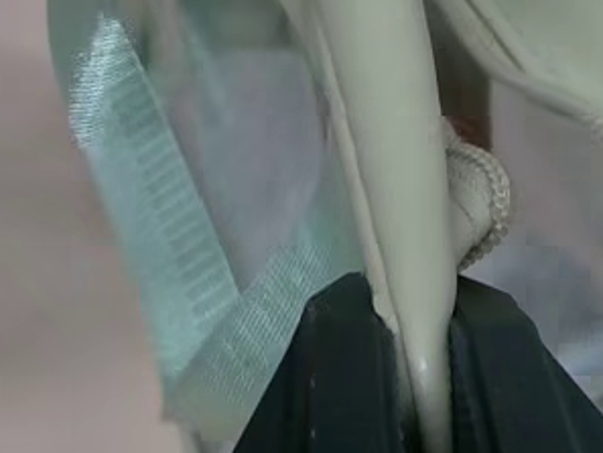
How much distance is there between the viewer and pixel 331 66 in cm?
9.5

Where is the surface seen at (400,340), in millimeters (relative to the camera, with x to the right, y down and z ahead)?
(10, 11, 77)

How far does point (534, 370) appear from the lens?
0.07 meters

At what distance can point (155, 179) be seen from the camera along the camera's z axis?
18.9 centimetres

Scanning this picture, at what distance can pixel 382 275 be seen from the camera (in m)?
0.08

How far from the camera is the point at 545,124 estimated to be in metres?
0.10

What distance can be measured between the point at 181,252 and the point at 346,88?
98 mm

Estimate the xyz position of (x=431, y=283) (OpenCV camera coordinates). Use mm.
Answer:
(13, 6, 79)

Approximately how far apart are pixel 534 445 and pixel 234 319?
7.0cm

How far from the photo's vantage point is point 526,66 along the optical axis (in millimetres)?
107

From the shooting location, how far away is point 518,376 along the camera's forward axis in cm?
6.9

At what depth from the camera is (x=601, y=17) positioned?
0.11 m

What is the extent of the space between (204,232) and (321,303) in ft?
0.33

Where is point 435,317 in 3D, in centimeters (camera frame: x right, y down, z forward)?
(1.3, 0.9, 7.8)

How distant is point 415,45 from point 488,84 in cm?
1.9

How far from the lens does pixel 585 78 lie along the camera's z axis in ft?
0.34
